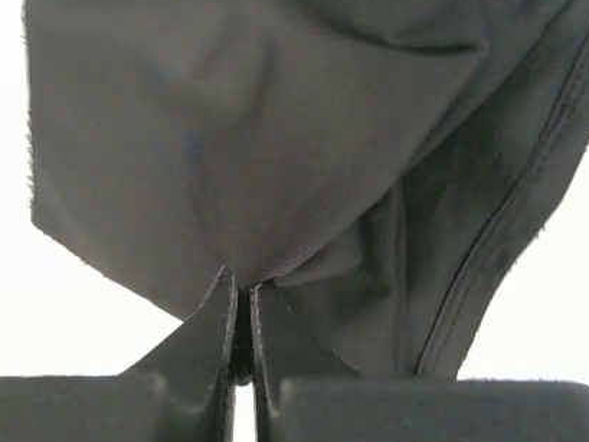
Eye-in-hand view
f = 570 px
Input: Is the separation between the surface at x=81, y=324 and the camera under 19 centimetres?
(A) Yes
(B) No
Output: (B) No
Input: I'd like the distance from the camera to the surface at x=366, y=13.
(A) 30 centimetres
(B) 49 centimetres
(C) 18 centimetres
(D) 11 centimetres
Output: (C) 18 centimetres
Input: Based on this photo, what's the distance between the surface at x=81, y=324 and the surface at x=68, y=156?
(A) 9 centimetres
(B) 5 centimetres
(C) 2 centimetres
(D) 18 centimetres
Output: (A) 9 centimetres
